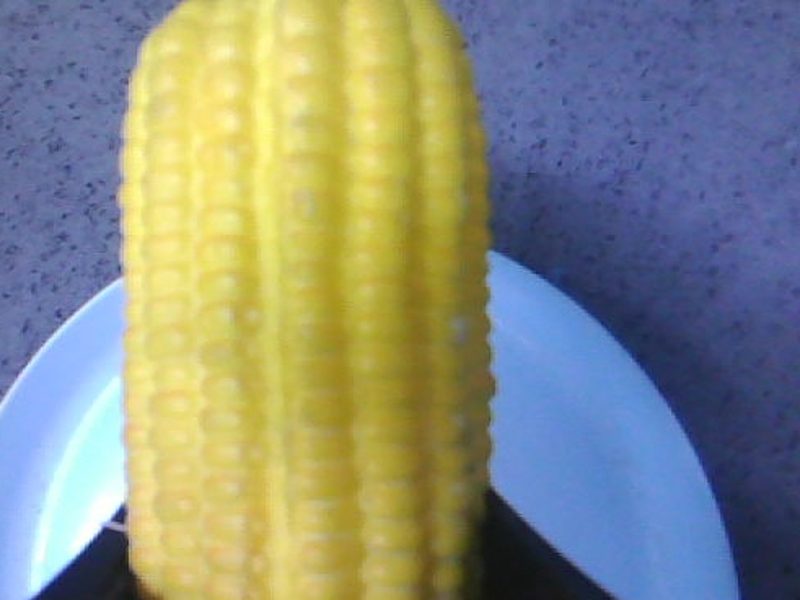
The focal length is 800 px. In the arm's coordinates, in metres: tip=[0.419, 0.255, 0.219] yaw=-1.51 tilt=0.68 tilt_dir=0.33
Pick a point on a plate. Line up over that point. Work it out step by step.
Plate: at (592, 462)
Spot straight below the gripper: (317, 553)
Gap right in the image ≈ 0.049 m
Gap up in the image ≈ 0.021 m
Image right, in the arm's axes = (cos(yaw), sin(yaw)) = (cos(-1.51), sin(-1.51)) = (0.061, -0.998)
Image up, in the arm's axes = (-sin(yaw), cos(yaw)) = (0.998, 0.061)
Move = gap right * image right + gap up * image up = 0.049 * (0.061, -0.998) + 0.021 * (0.998, 0.061) = (0.024, -0.048) m
Target = tip + move = (0.419, 0.255) + (0.024, -0.048) = (0.443, 0.207) m
Distance to move = sqrt(0.024^2 + (-0.048)^2) = 0.054 m
Lined up before moving (within 0.02 m)? 0.054 >= 0.02, so no
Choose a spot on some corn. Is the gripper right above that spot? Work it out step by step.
Corn: at (303, 198)
Spot straight below the gripper: (317, 553)
Gap right in the image ≈ 0.009 m
Gap up in the image ≈ 0.035 m
Image right, in the arm's axes = (cos(yaw), sin(yaw)) = (cos(-1.51), sin(-1.51)) = (0.061, -0.998)
Image up, in the arm's axes = (-sin(yaw), cos(yaw)) = (0.998, 0.061)
Move = gap right * image right + gap up * image up = 0.009 * (0.061, -0.998) + 0.035 * (0.998, 0.061) = (0.035, -0.007) m
Target = tip + move = (0.419, 0.255) + (0.035, -0.007) = (0.454, 0.248) m
Distance to move = sqrt(0.035^2 + (-0.007)^2) = 0.036 m
Lined up (within 0.02 m)? 0.036 >= 0.02, so no
